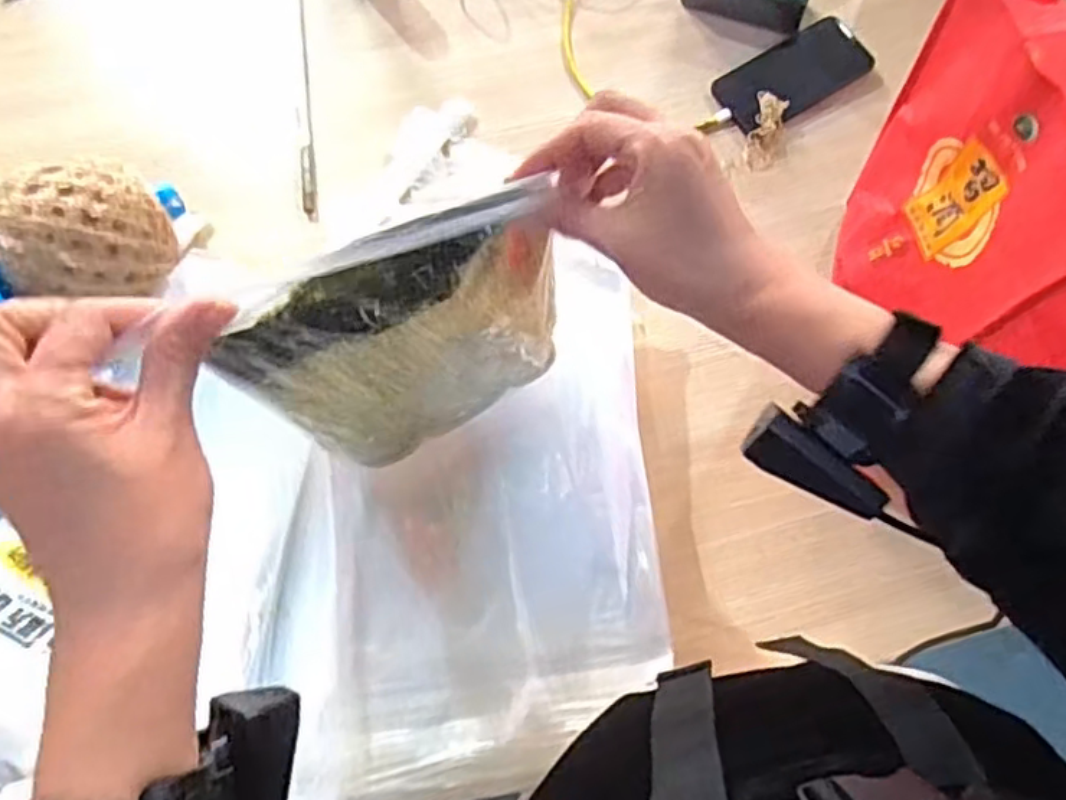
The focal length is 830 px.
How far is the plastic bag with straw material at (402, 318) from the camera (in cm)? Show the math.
Endpoints: (216, 373), (556, 181)
Physical size: about 22.1 cm
Size in pixels = sqrt((556 - 216)^2 + (373 - 181)^2) = 390 px
Depth = focal length * physical size / size in pixels = 830 * 22.1 / 390 = 47.0 cm
